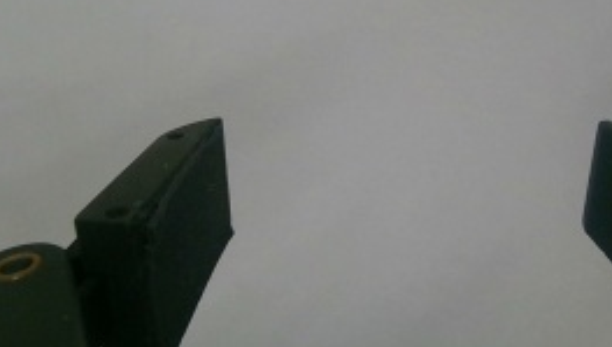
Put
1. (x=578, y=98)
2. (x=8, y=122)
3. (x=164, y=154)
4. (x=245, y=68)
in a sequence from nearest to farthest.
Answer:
(x=164, y=154) < (x=8, y=122) < (x=245, y=68) < (x=578, y=98)

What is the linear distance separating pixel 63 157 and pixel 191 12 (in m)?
0.086

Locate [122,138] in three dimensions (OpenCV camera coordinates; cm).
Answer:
(-7.3, -1.4, 21.0)

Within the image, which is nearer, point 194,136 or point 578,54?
point 194,136

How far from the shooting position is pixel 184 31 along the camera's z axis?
0.763 feet

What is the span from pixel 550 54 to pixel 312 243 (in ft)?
0.634

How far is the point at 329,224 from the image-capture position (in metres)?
0.219

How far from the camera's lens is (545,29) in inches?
11.72

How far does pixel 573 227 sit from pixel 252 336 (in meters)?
0.171

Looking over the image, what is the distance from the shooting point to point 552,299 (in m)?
0.234

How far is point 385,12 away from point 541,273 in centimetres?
15.6

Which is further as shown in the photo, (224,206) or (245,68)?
(245,68)

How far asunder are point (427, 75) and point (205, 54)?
0.112 m

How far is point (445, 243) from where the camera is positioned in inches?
9.04

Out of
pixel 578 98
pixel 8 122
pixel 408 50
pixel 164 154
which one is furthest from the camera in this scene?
pixel 578 98

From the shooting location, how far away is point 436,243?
0.749ft

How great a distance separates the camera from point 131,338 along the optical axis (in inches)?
2.88

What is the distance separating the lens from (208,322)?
194mm

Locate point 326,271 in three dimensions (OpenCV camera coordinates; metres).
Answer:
(0.009, 0.040, 0.212)

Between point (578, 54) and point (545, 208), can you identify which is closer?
point (545, 208)

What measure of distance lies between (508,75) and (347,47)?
0.097m

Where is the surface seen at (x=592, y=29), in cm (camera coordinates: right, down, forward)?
(18.8, -9.5, 31.0)

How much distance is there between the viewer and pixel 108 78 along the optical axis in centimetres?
21.6
